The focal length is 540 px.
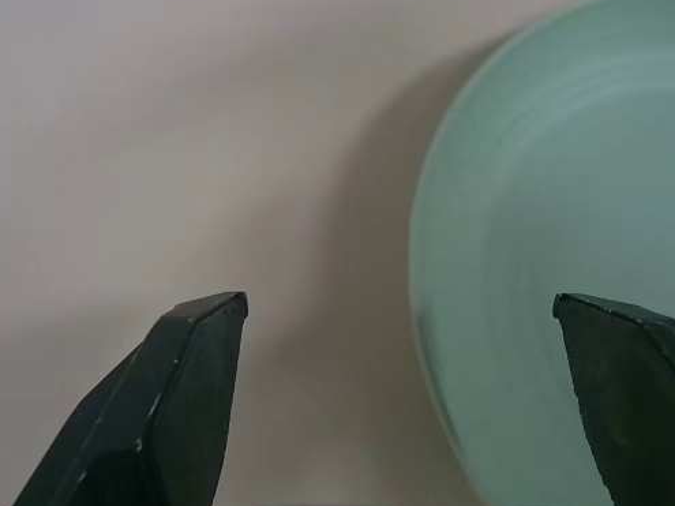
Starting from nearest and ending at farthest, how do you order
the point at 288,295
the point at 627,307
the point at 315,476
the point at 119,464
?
the point at 119,464 < the point at 627,307 < the point at 315,476 < the point at 288,295

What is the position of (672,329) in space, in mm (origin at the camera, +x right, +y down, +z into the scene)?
(49, 11, 76)

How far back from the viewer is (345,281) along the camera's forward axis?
5.58 inches

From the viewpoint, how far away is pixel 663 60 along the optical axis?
168mm

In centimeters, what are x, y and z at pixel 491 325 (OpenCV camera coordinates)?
(4.0, 1.9, 13.8)

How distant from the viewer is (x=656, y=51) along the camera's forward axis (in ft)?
0.55

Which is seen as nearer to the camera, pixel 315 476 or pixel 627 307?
pixel 627 307

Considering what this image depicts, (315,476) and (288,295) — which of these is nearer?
(315,476)

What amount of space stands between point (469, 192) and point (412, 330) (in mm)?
43

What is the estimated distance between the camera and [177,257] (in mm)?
146

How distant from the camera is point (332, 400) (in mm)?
127

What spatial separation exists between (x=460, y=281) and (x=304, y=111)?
67mm

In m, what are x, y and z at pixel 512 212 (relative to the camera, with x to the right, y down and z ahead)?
(0.049, -0.012, 0.151)

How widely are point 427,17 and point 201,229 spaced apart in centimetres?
9.7

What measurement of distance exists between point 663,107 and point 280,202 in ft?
0.41

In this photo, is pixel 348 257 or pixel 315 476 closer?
pixel 315 476

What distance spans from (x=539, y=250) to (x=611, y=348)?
0.221ft

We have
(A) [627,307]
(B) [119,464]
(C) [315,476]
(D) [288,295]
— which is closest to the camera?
(B) [119,464]

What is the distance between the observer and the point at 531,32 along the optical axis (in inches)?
6.14

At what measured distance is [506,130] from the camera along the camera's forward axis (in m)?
0.16

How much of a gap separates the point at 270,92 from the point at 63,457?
124 millimetres

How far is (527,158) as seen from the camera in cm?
15.7

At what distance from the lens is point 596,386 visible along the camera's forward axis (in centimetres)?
8.8
